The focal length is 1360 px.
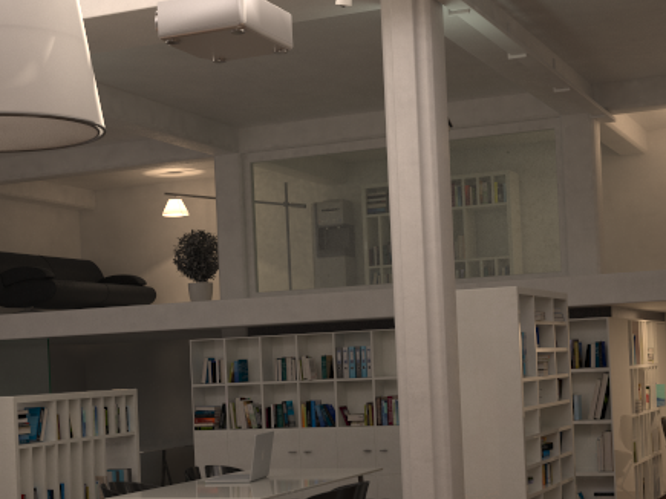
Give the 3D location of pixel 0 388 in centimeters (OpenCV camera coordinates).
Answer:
(-475, 198, 1918)

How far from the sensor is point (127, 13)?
1115cm

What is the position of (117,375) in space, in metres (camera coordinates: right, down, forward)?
(-3.78, 2.21, 23.58)

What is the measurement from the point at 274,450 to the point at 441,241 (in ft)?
24.5

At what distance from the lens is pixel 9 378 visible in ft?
62.7

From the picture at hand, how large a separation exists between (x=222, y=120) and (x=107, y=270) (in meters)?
6.74

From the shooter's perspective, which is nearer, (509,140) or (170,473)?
(509,140)

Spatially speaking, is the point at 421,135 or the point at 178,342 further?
the point at 178,342

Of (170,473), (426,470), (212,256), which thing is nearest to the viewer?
(426,470)

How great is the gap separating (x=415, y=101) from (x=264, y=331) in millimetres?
7949

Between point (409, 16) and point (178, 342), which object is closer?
point (409, 16)

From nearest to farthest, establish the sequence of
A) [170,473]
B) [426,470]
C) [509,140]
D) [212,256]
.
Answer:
[426,470], [509,140], [212,256], [170,473]

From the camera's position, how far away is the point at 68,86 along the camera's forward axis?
27.5 ft

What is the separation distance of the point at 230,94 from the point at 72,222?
8.45 m

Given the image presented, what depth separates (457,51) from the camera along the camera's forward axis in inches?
574

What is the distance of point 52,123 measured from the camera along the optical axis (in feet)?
27.7

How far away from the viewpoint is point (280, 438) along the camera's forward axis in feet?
57.4

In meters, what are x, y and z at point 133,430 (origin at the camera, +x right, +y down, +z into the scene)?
(-2.25, 2.05, 15.21)

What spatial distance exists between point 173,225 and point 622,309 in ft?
29.6

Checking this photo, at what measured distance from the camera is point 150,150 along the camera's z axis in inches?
749

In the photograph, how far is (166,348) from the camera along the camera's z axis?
2325 centimetres

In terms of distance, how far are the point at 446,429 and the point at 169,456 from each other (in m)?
13.2

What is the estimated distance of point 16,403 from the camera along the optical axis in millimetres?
13141
